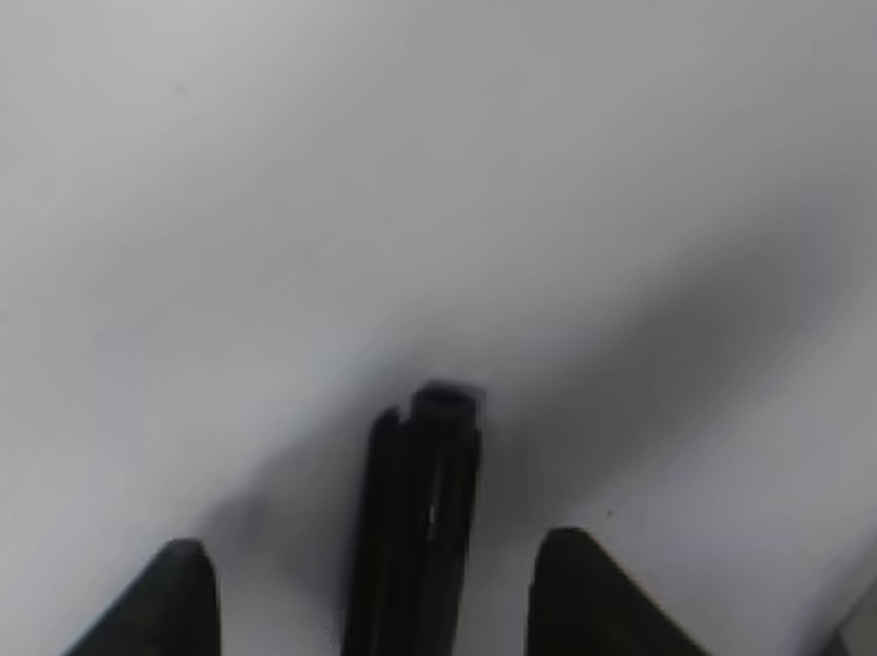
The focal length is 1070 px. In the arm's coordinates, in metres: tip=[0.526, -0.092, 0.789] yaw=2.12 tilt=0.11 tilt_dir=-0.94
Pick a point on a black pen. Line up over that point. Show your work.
Black pen: at (413, 633)
Where the gripper would land: (380, 588)
Offset right in the picture ≈ 0.004 m
Offset up in the picture ≈ -0.007 m
Picture right, in the arm's axes = (cos(yaw), sin(yaw)) = (cos(2.12), sin(2.12)) = (-0.522, 0.853)
Picture up, in the arm's axes = (-sin(yaw), cos(yaw)) = (-0.853, -0.522)
Move = offset right × picture right + offset up × picture up = 0.004 × (-0.522, 0.853) + (-0.007) × (-0.853, -0.522) = (0.004, 0.007) m
New position = tip + move = (0.526, -0.092) + (0.004, 0.007) = (0.530, -0.085) m
Length of the move = √(0.004² + 0.007²) = 0.008 m
Lined up before moving (within 0.02 m)? 0.008 < 0.02, so yes
